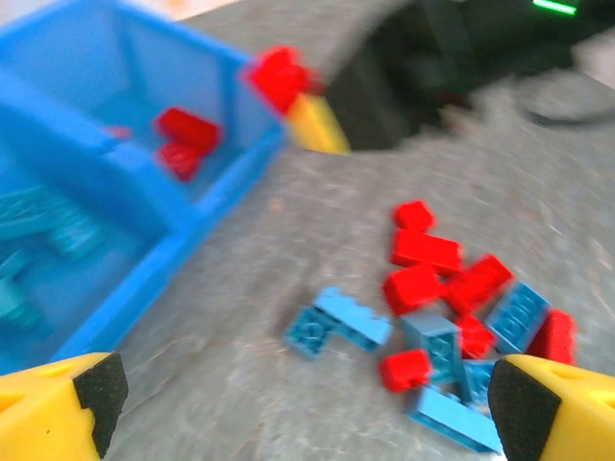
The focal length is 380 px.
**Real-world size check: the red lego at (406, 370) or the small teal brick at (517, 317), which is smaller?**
The red lego.

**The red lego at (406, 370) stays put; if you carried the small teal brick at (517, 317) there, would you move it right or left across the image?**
Left.

